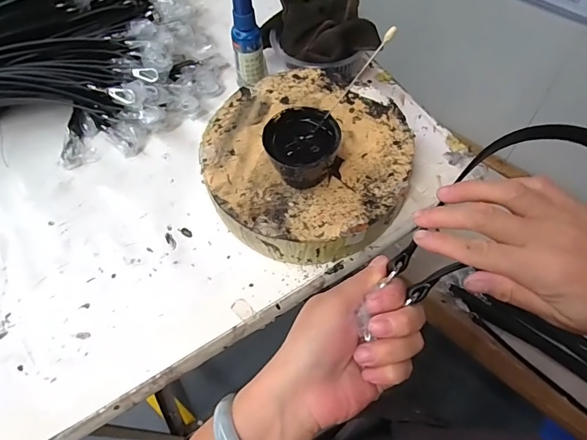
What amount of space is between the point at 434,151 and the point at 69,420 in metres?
0.422

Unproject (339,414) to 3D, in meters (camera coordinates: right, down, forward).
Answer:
(0.028, 0.120, 0.257)

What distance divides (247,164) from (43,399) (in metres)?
0.260

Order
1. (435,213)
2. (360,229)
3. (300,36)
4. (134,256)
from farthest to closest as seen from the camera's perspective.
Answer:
(300,36) > (134,256) > (360,229) > (435,213)

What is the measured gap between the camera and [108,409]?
1.133ft

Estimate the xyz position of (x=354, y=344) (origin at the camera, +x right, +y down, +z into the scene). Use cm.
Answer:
(3.9, 8.0, 26.5)

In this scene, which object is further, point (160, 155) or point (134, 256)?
point (160, 155)

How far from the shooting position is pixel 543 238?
24.3 cm

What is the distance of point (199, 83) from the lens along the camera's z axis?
0.482m

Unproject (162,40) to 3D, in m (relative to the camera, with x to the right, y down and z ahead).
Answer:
(-0.151, -0.208, 0.474)

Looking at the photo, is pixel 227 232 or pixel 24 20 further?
pixel 24 20

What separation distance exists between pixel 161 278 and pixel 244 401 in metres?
0.175

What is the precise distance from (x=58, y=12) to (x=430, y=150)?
472 mm

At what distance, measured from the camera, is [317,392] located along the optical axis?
0.836 ft

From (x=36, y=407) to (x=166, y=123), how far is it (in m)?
0.295

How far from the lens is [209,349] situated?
0.362 metres

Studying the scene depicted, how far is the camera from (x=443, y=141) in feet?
1.465

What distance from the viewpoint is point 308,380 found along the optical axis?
0.252 m

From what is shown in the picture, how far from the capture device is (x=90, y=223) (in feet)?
1.390

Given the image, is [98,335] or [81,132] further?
[81,132]

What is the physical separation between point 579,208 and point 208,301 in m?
0.297

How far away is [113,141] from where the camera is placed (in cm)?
45.9

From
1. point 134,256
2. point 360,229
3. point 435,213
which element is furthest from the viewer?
point 134,256
